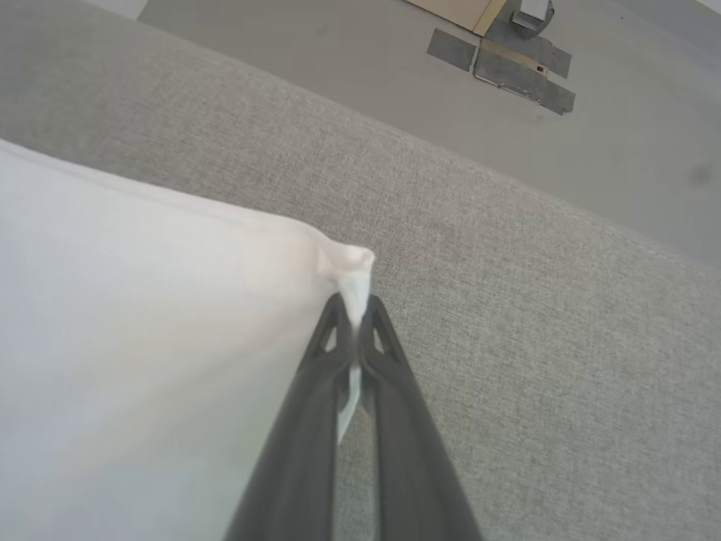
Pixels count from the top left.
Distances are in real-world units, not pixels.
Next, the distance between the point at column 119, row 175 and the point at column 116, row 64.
My estimate is 0.049m.
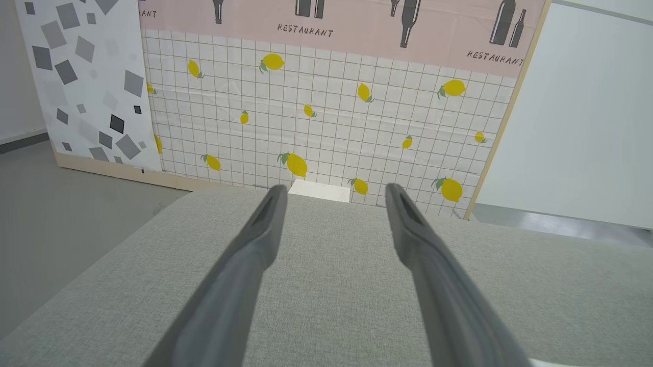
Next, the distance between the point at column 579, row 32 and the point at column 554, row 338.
My estimate is 1.071m.
